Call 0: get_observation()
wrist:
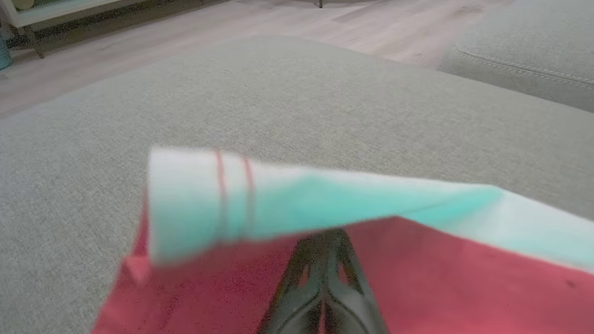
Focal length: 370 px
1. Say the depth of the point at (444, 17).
About 69.6 inches from the camera.
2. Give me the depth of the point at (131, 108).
Close to 13.4 inches.
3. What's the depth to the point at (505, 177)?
Depth: 7.9 inches.
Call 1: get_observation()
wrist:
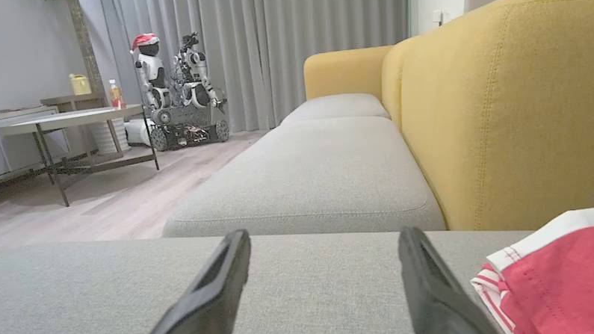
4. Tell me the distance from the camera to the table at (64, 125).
81.8 inches or so.
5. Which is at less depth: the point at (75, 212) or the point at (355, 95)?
Should be the point at (75, 212).
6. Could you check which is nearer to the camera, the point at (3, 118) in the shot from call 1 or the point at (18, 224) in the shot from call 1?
I'd say the point at (18, 224) in the shot from call 1.
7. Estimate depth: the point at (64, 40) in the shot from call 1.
Somewhere near 130.3 inches.
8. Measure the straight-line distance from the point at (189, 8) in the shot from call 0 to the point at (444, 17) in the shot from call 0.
They're about 54.3 inches apart.
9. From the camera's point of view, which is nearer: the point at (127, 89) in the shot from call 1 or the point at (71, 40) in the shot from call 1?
I'd say the point at (71, 40) in the shot from call 1.
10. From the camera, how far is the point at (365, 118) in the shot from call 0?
That's 10.9 inches.
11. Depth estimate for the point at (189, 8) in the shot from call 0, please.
87.2 inches from the camera.
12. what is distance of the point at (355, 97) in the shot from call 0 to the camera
About 12.2 inches from the camera.
